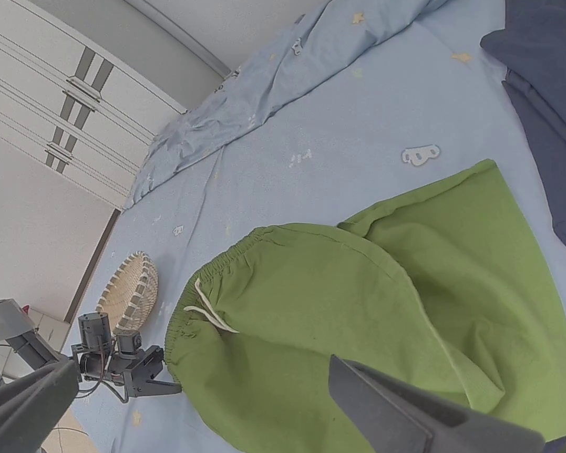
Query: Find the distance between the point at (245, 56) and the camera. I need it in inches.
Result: 61.2 inches.
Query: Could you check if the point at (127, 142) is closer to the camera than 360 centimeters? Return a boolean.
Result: True
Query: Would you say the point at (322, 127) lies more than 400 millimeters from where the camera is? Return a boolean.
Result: True
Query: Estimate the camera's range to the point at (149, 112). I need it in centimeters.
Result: Estimated at 136.3 centimeters.
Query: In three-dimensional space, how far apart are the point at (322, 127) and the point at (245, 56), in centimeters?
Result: About 137.9 centimeters.
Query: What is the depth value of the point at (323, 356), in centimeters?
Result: I'd estimate 29.9 centimeters.
